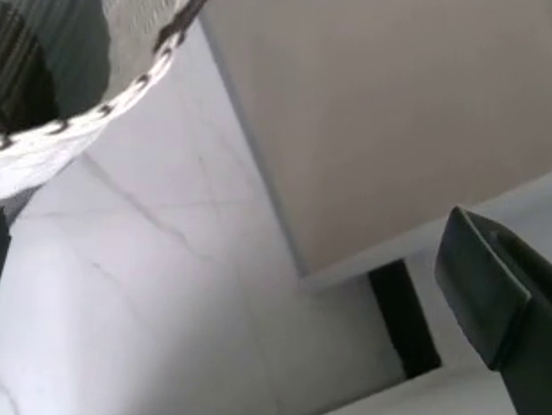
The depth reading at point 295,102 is 44.9 inches.
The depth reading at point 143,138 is 39.7 inches.
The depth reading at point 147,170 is 38.9 inches.
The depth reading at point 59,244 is 32.3 inches.
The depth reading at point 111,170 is 36.8 inches.
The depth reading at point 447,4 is 38.3 inches.
